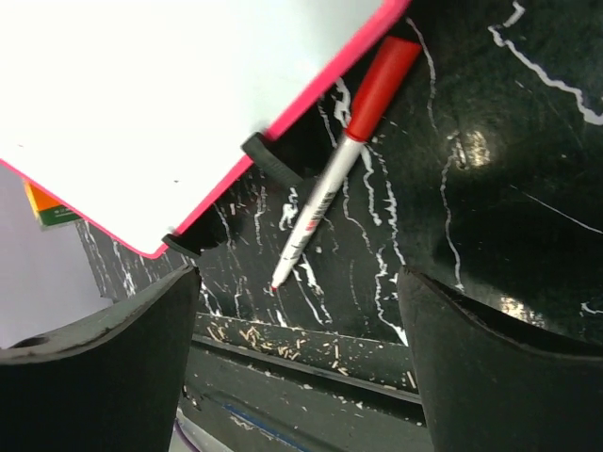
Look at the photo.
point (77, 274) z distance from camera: 0.746 meters
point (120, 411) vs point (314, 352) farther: point (314, 352)
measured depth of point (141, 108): 0.188 meters
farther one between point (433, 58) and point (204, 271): point (204, 271)
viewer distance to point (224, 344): 0.365 meters
